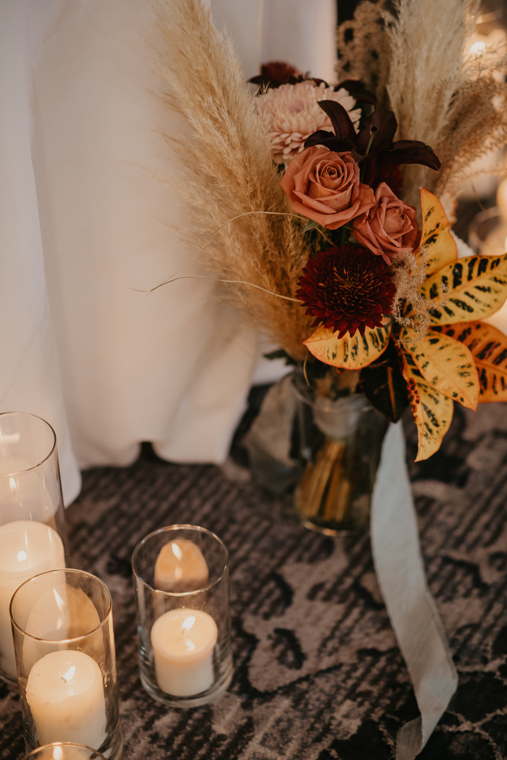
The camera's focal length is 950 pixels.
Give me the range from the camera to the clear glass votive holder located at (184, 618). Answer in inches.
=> 32.2
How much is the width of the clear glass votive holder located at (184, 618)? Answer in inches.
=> 3.1
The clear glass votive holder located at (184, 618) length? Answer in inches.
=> 6.2
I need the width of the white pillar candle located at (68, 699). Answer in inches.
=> 2.3
